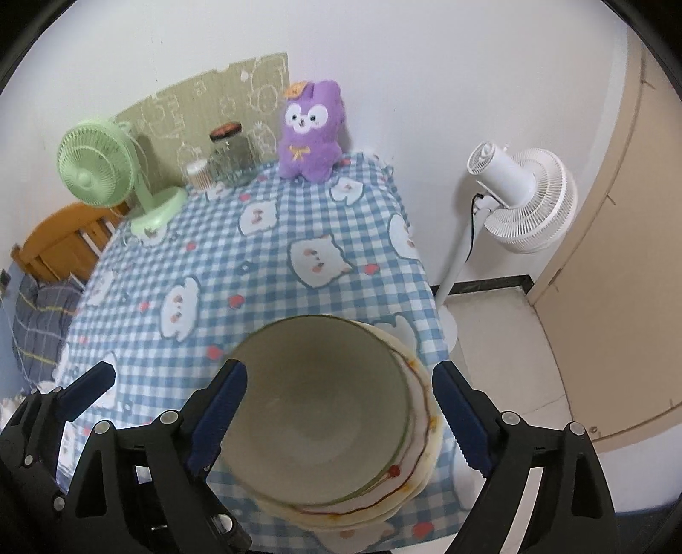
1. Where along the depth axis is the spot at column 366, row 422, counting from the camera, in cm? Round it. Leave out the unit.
14
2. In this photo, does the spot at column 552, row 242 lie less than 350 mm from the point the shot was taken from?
no
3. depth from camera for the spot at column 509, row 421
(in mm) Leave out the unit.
66
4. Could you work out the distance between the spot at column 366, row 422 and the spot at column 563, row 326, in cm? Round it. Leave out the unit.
126
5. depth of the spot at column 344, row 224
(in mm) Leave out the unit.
428
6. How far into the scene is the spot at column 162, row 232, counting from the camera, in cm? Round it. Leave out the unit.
47
